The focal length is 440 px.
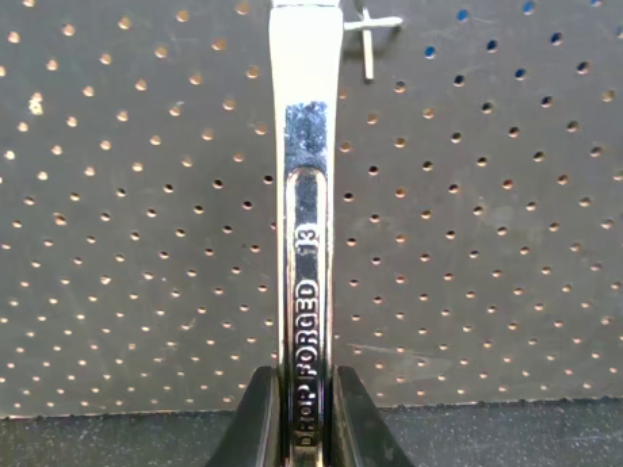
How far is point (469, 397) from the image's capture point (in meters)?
0.291

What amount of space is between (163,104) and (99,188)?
0.059 metres

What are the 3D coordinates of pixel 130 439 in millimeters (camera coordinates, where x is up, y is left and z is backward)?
(-143, 126, -298)

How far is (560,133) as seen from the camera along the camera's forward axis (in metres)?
0.204

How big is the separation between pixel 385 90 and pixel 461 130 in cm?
4.0

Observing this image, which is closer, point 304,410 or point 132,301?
point 304,410

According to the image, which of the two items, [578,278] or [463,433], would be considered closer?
[578,278]

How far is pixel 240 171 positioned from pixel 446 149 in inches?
3.91

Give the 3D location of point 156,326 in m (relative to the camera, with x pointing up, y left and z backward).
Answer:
(-0.058, 0.096, -0.268)

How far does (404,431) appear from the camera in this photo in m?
0.287

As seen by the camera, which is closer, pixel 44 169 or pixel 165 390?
pixel 44 169

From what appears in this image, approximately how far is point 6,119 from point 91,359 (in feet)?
0.520

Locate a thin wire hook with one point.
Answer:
(367,42)

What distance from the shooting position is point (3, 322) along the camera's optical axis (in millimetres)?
270

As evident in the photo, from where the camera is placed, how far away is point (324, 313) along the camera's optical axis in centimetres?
8.7

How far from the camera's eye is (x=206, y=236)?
236mm

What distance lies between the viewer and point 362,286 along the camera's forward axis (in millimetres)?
249

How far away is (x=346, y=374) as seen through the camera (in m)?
0.090
